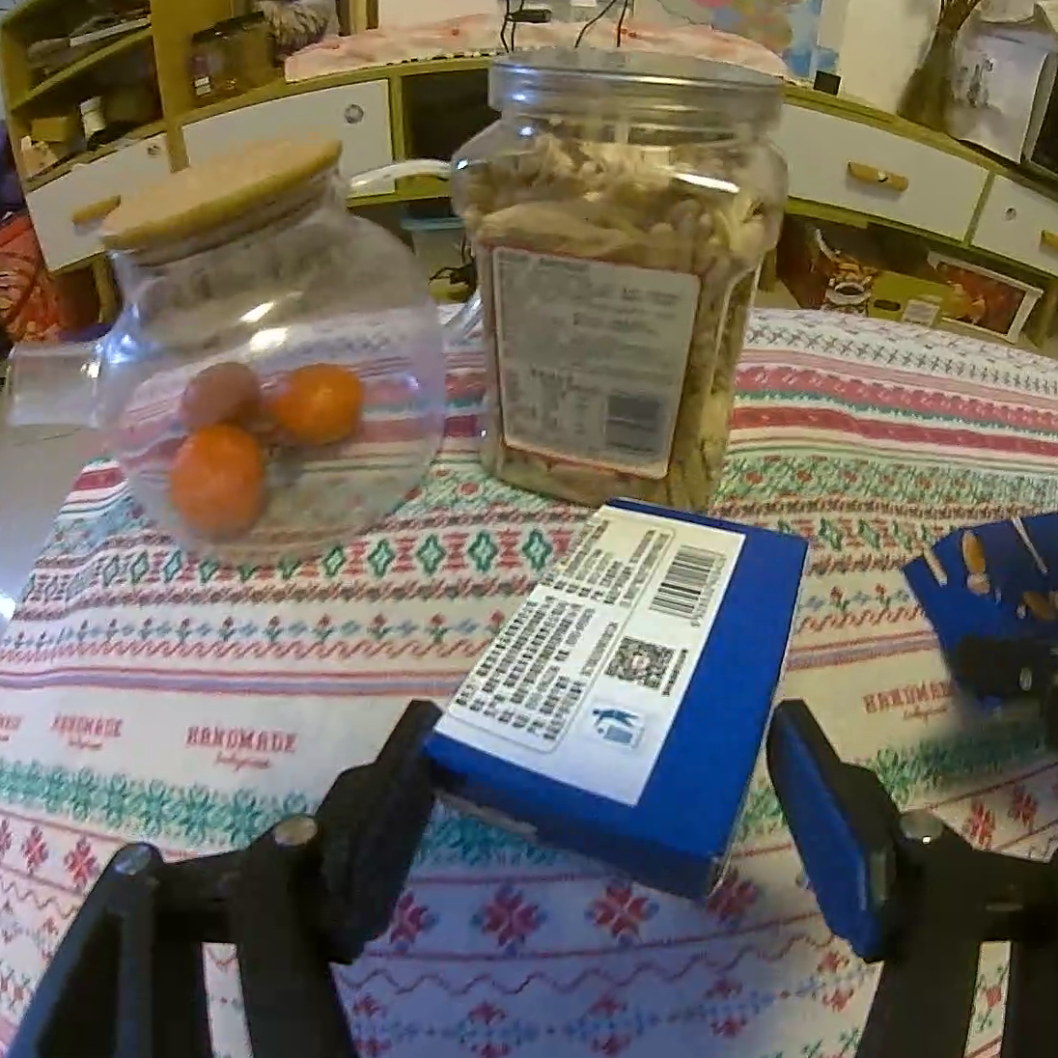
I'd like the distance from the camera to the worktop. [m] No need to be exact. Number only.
0.15

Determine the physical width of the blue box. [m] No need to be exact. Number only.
0.06

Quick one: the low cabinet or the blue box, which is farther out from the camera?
low cabinet

